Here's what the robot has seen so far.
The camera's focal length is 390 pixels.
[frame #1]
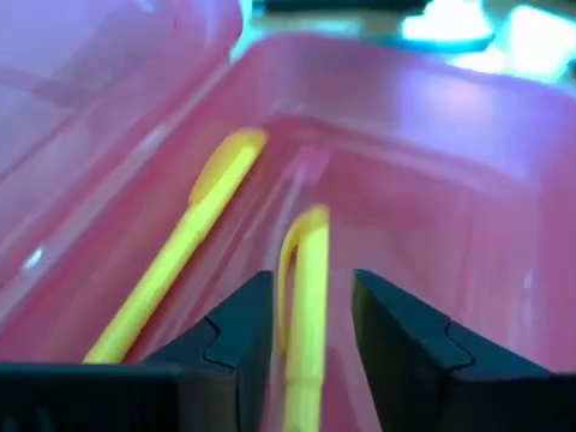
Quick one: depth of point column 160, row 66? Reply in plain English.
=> Point column 160, row 66 has a depth from the camera of 21.3 cm.
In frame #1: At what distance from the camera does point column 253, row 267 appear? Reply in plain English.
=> Point column 253, row 267 has a depth from the camera of 15.2 cm.
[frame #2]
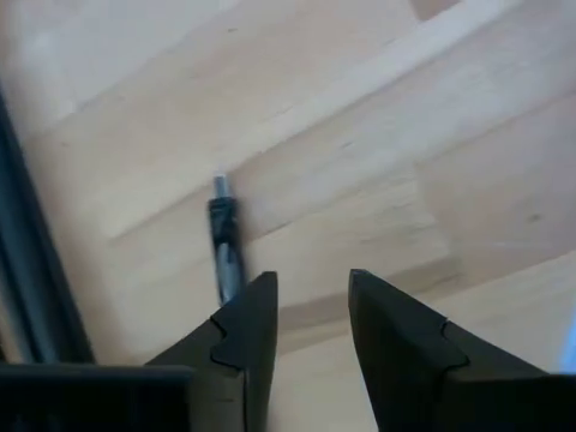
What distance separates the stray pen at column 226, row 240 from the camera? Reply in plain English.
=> The stray pen at column 226, row 240 lies at roughly 15.9 cm from the camera.
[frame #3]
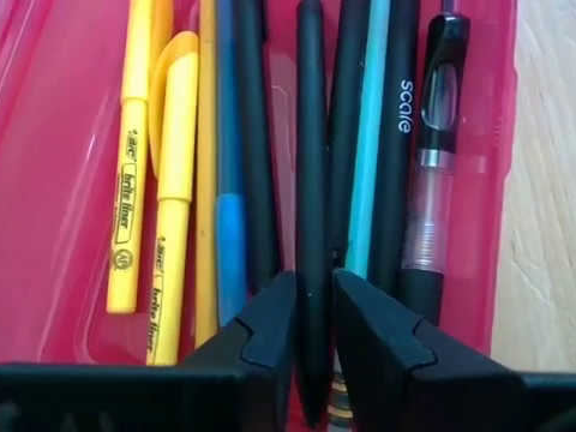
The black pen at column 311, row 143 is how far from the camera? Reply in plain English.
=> The black pen at column 311, row 143 sits 11.2 cm from the camera.
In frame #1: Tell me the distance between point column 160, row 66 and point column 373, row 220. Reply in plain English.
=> A string stretched from point column 160, row 66 to point column 373, row 220 would measure 14.3 cm.
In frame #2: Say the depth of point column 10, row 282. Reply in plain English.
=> In camera coordinates, point column 10, row 282 has a depth of 18.0 cm.
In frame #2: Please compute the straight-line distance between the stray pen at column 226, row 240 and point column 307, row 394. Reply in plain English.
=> A straight line from the stray pen at column 226, row 240 to point column 307, row 394 would be 6.9 cm long.
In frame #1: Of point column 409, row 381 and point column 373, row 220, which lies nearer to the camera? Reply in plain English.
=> Comparing point column 409, row 381 with point column 373, row 220, the nearer to the camera is point column 409, row 381.
